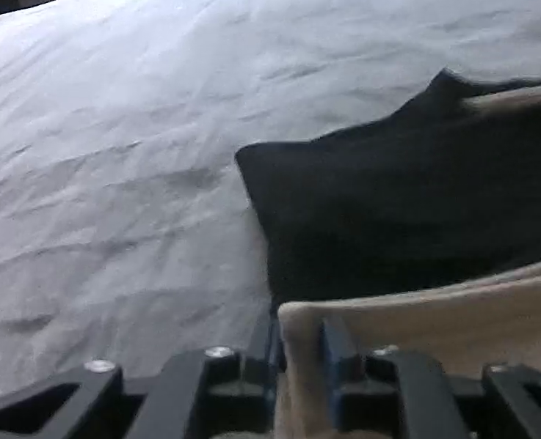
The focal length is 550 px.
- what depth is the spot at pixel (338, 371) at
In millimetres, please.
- 108 millimeters
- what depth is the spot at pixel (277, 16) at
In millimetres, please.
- 590 millimeters
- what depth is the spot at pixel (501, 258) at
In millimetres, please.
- 190 millimeters
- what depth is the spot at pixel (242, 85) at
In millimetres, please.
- 437 millimeters
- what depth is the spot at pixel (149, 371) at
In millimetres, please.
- 209 millimeters
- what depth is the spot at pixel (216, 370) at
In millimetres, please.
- 105 millimeters
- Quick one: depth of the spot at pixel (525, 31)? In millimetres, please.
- 393 millimeters
